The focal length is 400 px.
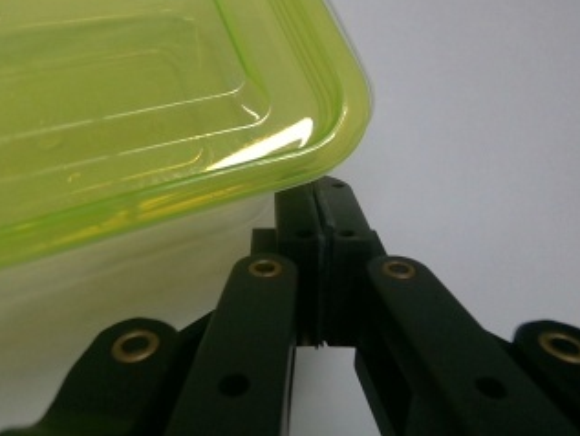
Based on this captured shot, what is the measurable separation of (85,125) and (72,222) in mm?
32

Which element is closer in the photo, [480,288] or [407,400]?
[407,400]

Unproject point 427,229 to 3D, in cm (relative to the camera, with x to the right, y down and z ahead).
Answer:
(5.0, 0.4, 14.6)

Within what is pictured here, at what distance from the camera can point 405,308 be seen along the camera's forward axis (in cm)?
6.6

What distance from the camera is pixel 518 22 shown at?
20.3 centimetres

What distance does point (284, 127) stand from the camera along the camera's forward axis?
13.9 cm

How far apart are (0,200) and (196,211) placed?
1.97 inches

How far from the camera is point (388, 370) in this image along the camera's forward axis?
70 millimetres

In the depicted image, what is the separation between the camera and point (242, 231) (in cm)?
11.5

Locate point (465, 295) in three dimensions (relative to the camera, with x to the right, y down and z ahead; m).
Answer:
(0.062, 0.027, 0.140)

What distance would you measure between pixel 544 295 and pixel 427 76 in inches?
3.95

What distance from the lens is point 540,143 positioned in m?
0.18

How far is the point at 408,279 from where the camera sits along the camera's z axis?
73 millimetres

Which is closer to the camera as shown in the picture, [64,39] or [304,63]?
[64,39]

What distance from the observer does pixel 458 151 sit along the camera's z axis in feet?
0.54

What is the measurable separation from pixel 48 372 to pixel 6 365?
0.01 m

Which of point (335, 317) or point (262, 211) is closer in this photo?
point (335, 317)

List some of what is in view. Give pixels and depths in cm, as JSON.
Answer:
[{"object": "container", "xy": [105, 116], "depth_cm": 11.9}]
